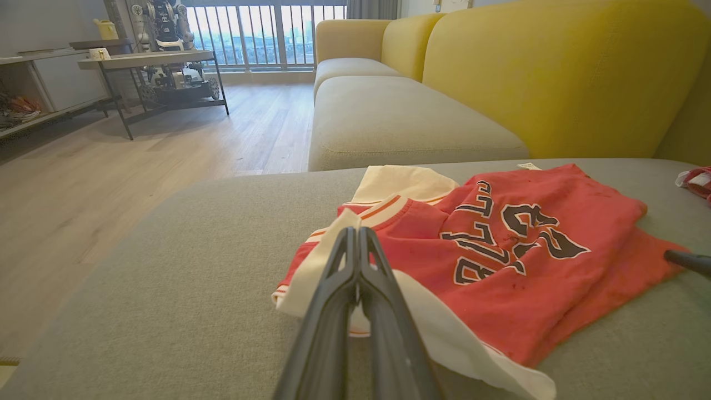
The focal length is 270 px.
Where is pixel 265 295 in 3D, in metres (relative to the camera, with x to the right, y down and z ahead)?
(-0.078, 0.073, 0.236)

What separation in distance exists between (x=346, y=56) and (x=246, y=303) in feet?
9.32

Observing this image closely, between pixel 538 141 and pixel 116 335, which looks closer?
pixel 116 335

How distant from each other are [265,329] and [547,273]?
0.24 metres

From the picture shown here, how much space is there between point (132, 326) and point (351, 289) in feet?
0.79

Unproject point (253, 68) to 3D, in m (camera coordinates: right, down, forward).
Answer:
(-1.356, -1.908, 3.547)

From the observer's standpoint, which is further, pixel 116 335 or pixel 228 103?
pixel 228 103

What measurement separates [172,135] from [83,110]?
131.0 centimetres

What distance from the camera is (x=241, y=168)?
1.34m

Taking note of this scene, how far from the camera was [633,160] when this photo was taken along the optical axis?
1.796 feet

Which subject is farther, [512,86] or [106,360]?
[512,86]

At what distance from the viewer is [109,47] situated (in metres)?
2.08

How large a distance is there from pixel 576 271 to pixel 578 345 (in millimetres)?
65

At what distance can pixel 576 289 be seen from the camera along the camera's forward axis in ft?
0.71

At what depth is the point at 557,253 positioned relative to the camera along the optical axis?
255mm

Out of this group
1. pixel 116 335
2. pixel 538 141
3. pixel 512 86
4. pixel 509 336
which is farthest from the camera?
pixel 512 86

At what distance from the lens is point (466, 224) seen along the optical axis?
26.5cm

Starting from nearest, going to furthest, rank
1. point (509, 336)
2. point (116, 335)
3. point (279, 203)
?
point (509, 336) < point (116, 335) < point (279, 203)

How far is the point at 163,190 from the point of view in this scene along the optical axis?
114.6 centimetres

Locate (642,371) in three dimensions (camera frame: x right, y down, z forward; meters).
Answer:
(0.206, 0.114, 0.181)

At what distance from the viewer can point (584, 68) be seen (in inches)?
22.95

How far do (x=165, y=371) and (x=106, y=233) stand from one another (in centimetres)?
102.2

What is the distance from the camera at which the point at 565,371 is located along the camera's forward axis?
7.24 inches
